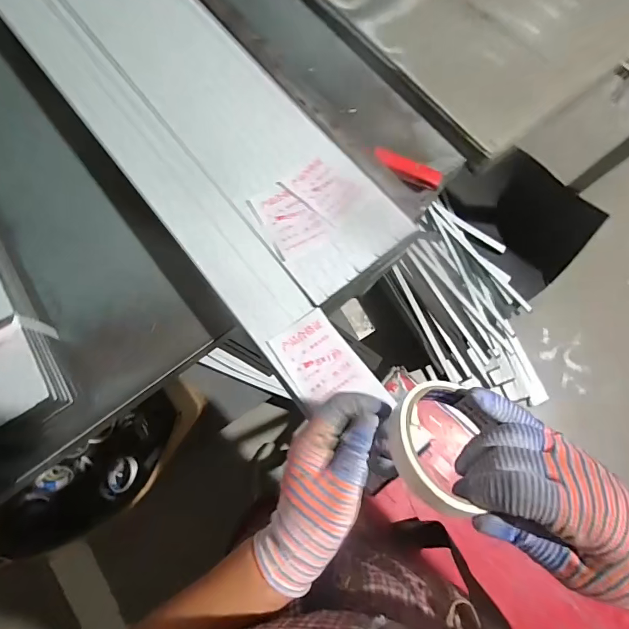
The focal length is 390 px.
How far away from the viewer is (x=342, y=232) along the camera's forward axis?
19.76 inches

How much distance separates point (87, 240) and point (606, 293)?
186.4cm

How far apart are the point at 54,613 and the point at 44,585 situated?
0.301 feet

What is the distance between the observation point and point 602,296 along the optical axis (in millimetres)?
1657

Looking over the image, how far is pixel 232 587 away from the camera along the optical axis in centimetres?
28.7

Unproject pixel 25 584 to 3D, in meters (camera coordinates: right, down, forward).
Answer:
(-0.790, 0.734, 1.030)

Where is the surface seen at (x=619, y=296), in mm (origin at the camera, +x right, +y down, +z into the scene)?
(1202, -74, 1625)

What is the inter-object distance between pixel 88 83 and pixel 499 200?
1474mm

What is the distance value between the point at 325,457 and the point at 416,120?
61.4cm

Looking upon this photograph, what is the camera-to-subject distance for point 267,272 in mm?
489

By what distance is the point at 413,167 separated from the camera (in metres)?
0.602

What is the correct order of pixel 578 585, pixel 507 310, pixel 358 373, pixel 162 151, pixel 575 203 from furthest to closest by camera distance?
pixel 507 310
pixel 575 203
pixel 162 151
pixel 358 373
pixel 578 585

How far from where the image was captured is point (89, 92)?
543mm

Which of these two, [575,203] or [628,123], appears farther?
[628,123]

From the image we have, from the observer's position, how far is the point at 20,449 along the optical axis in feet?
1.498

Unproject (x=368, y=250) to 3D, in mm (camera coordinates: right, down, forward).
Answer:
(67, -82, 496)

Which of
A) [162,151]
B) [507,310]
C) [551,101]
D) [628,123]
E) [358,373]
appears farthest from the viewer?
[628,123]

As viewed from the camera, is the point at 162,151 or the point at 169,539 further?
the point at 169,539

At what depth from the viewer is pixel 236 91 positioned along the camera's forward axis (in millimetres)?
565

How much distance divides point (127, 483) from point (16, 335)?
69.1 cm

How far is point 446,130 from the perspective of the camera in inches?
26.57

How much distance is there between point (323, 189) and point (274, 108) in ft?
0.504

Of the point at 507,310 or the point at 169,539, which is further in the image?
the point at 507,310
